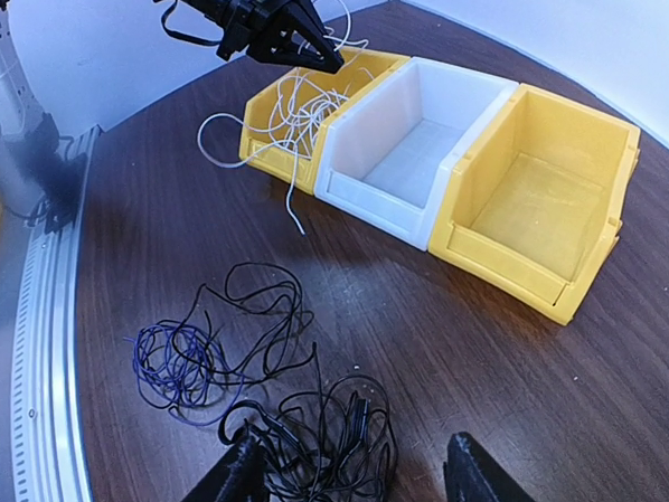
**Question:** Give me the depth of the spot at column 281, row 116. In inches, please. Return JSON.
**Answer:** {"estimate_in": 15.8}

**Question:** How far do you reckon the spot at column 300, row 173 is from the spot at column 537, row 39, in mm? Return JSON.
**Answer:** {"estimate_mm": 439}

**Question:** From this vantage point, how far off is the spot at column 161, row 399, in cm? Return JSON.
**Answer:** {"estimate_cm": 28.9}

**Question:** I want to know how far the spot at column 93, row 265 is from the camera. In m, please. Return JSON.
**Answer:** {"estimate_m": 0.415}

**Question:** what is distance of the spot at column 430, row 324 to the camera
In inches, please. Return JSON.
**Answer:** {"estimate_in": 10.9}

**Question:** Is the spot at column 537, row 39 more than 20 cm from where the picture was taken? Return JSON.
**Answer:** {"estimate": true}

